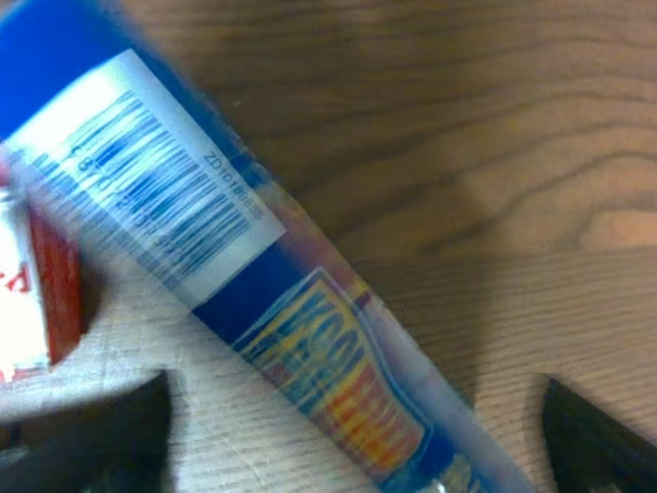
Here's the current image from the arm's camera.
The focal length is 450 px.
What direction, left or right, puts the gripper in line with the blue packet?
left
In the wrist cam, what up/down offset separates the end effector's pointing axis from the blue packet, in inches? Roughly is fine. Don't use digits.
two inches up
